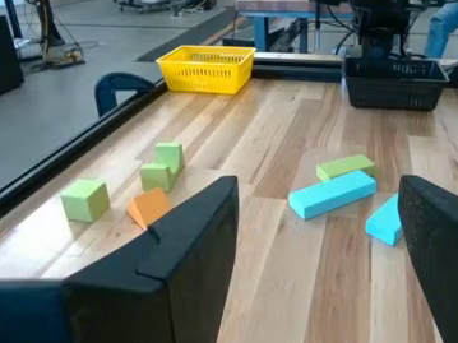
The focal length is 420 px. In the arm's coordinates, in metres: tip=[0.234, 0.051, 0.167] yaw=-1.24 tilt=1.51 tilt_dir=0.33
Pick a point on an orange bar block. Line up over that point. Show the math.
Orange bar block: at (149, 205)
Where the gripper would land: below the image
Offset right in the image ≈ -0.144 m
Offset up in the image ≈ 0.233 m
Image right, in the arm's axes = (cos(yaw), sin(yaw)) = (cos(-1.24), sin(-1.24)) = (0.325, -0.946)
Image up, in the arm's axes = (-sin(yaw), cos(yaw)) = (0.946, 0.325)
Move = offset right * image right + offset up * image up = -0.144 * (0.325, -0.946) + 0.233 * (0.946, 0.325) = (0.174, 0.212) m
Target = tip + move = (0.234, 0.051) + (0.174, 0.212) = (0.408, 0.263) m
Distance to move = sqrt(0.174^2 + 0.212^2) = 0.274 m
Lined up already (within 0.02 m)? 0.274 >= 0.02, so no
